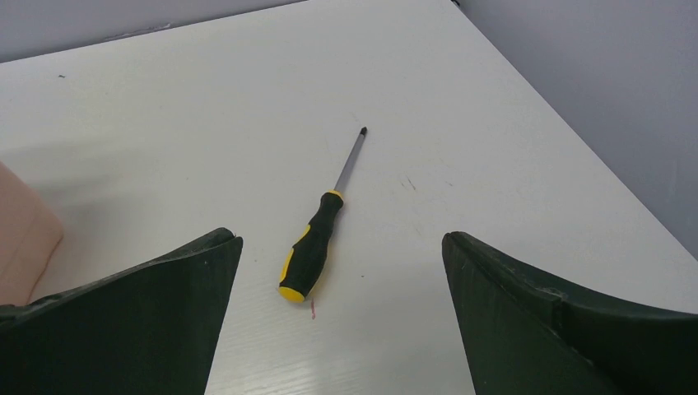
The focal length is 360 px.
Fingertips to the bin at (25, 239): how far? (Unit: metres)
0.298 metres
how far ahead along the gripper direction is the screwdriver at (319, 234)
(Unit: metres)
0.079 metres
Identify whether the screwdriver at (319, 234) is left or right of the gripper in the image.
left
